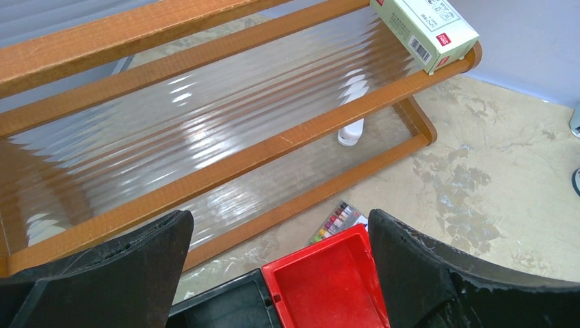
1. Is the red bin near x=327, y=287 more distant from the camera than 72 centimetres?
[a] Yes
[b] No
[b]
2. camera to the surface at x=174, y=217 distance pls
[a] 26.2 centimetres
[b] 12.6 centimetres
[b]
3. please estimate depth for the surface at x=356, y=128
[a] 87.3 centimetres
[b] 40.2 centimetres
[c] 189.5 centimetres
[b]
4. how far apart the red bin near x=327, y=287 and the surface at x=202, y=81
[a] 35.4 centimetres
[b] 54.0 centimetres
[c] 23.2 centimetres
[a]
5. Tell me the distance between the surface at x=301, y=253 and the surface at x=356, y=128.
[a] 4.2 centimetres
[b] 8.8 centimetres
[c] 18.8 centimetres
[c]
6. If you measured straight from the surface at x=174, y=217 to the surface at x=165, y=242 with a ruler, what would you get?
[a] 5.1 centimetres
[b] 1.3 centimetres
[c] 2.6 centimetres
[b]
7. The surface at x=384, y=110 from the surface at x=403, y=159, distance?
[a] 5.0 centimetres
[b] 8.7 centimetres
[b]
